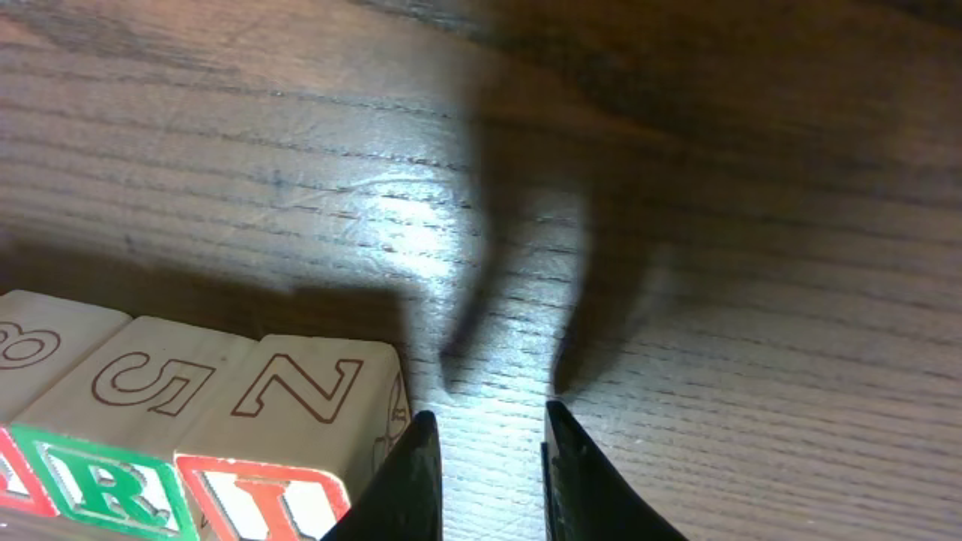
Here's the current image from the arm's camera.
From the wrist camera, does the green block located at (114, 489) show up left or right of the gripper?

Hmm, left.

